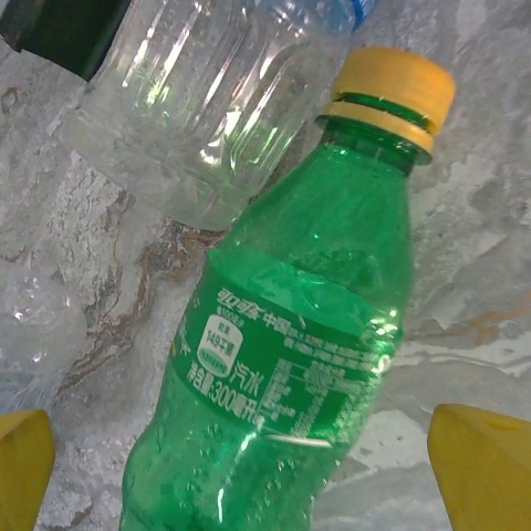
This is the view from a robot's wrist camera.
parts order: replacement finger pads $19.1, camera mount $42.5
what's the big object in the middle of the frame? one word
bottle
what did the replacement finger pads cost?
$19.1
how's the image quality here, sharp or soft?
a bit soft and grainy
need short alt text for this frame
Plastic bottles, one of them green, lie on a grey marbled surface between two yellow gripper fingers.
How long does the yellow cap located at 396,89 measure from end to end? Round it. Spell it out.
Three centimetres.
how wide would u say the yellow cap located at 396,89 is
Round it. Spell it out.
Two centimetres.
Guess how far the yellow cap located at 396,89 is from the lens. Round it. Spell it out.
Ten centimetres.
